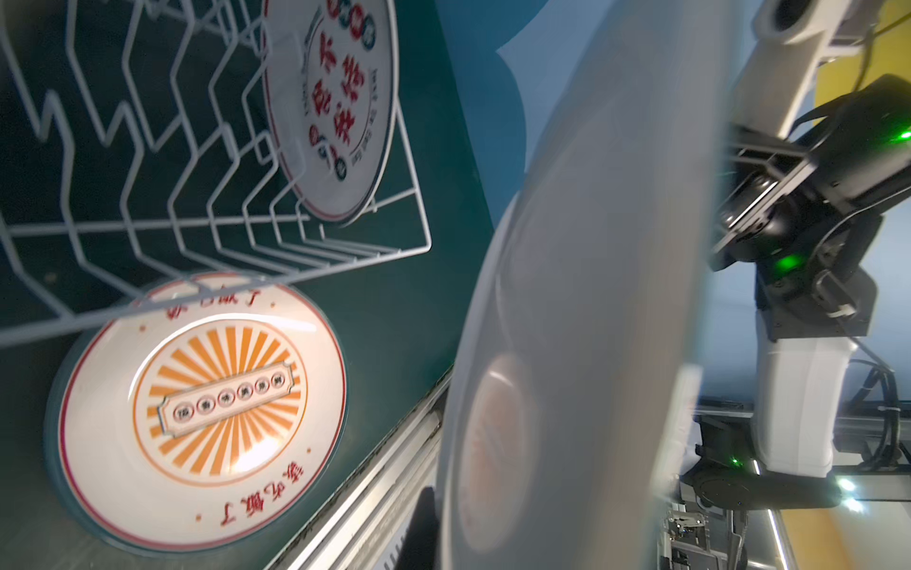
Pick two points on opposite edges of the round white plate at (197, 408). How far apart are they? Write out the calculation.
Real size ≈ 18.0 cm
Edge pixels: (146, 313), (258, 528)
Size in pixels = sqrt((258 - 146)^2 + (528 - 313)^2) = 242 px
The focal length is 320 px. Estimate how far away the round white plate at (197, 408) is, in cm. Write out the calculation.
Depth = focal length * real size / size in pixels = 320 * 18.0 / 242 = 23.8 cm
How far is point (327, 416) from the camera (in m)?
0.32
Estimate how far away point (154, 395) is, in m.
0.22
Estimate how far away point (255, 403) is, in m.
0.27
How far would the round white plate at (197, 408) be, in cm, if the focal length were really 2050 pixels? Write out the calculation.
Depth = focal length * real size / size in pixels = 2050 * 18.0 / 242 = 152.5 cm
